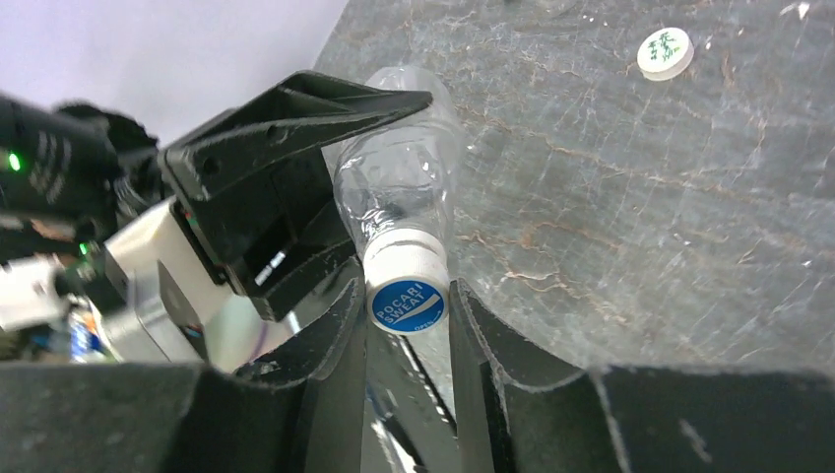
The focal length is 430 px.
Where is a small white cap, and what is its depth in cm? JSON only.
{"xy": [665, 53], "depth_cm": 26.1}
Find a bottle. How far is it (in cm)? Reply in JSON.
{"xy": [398, 160], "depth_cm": 18.0}
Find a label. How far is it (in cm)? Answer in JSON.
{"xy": [407, 304], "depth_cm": 14.0}
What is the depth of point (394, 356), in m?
0.380
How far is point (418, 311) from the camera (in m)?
0.141
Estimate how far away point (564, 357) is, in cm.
27.5
